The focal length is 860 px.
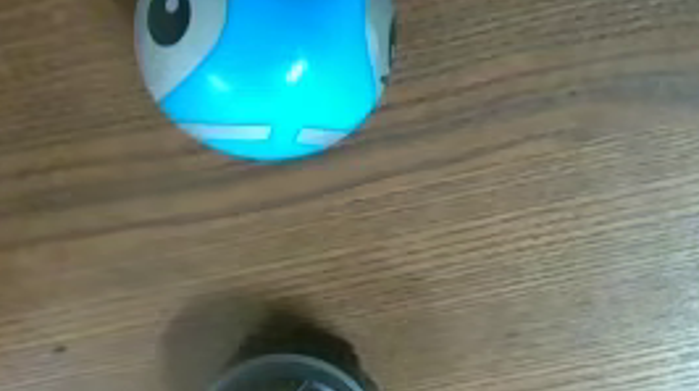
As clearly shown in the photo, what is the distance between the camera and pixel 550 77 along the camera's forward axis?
233 millimetres

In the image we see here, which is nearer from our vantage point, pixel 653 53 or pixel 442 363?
pixel 653 53

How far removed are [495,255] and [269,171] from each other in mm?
70

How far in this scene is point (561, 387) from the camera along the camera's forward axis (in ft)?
0.845

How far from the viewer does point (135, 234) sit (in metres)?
0.254

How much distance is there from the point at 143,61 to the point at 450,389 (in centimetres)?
13.6

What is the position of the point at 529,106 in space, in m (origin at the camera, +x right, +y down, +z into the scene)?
(0.051, -0.025, 0.236)

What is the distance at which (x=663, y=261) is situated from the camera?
0.245 meters

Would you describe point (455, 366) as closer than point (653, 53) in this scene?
No

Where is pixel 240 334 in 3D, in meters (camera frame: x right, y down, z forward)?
(-0.032, 0.042, 0.260)

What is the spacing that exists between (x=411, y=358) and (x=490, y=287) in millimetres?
33

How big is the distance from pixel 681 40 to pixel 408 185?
0.086 meters

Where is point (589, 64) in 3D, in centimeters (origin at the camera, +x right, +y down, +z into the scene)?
(6.7, -3.6, 23.2)

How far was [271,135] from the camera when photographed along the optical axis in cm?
19.0

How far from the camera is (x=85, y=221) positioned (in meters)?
0.254

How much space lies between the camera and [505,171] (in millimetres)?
241

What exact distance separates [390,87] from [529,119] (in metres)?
0.040

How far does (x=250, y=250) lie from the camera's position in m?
0.252

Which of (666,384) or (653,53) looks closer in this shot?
(653,53)

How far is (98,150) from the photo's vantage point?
24.8cm

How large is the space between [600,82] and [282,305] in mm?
113
